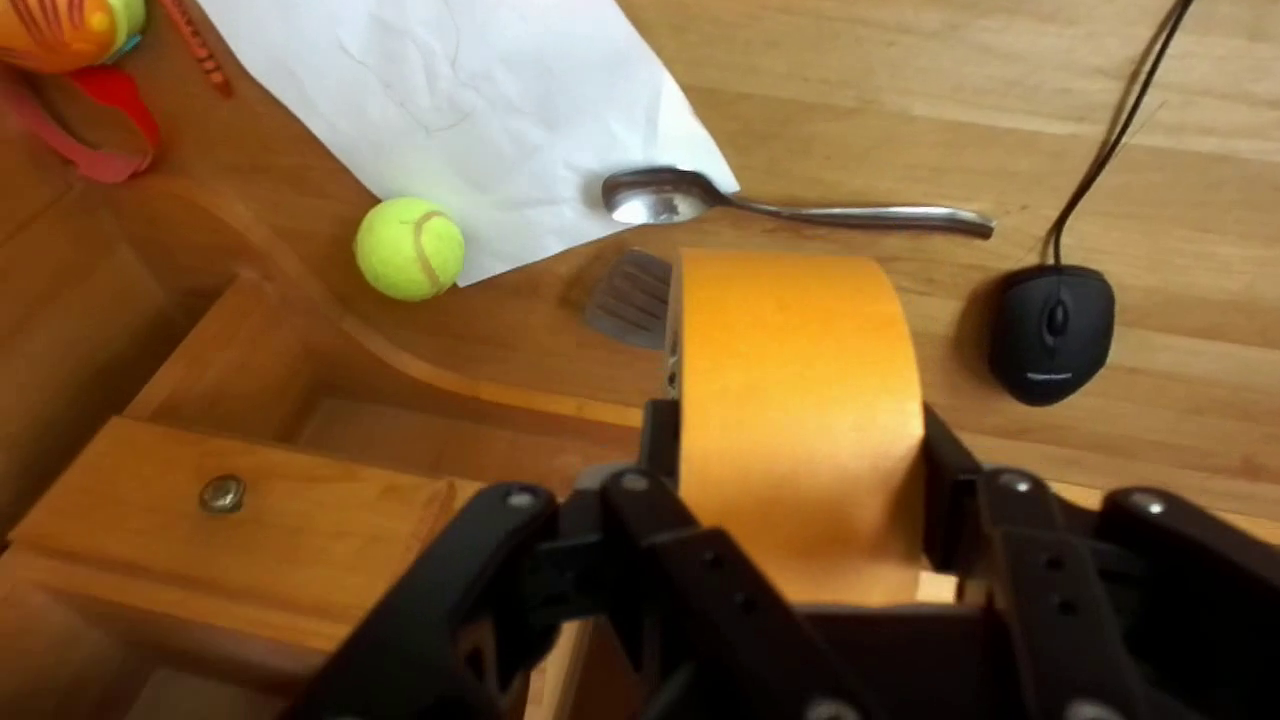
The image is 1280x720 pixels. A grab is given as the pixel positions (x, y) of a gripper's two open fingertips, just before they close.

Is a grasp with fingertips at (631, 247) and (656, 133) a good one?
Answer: No

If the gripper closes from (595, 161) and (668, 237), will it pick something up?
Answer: Yes

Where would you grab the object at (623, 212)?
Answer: [[616, 132], [665, 249]]

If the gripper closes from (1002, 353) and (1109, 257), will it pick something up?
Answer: No

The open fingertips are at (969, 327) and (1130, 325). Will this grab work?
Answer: Yes

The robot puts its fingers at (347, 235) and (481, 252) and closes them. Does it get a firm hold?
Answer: Yes

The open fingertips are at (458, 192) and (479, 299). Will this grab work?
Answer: No

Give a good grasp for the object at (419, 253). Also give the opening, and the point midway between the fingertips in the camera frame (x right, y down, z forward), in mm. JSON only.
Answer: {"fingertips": [[351, 203], [475, 279]], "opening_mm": 82, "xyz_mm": [-138, -72, 440]}

